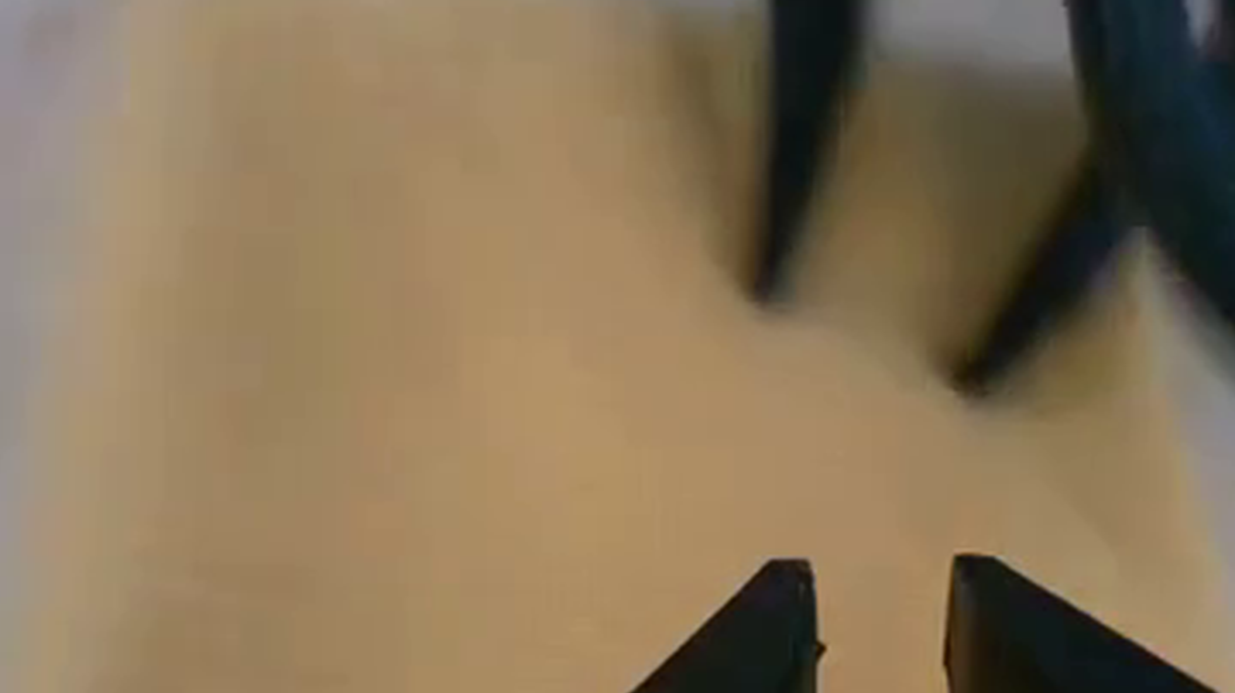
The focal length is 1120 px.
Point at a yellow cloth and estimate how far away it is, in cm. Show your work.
Position in the image: (447, 437)
Endpoints: (57, 378), (1218, 608)
Apparent size = sqrt((1218 - 57)**2 + (608 - 378)**2) = 1184 px
True size ~ 21.3 cm
Distance from the camera = focal length * true size / apparent size = 1120 * 21.3 / 1184 = 20.1 cm
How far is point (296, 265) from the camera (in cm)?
20.4
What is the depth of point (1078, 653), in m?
0.08
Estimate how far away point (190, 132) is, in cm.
21.1
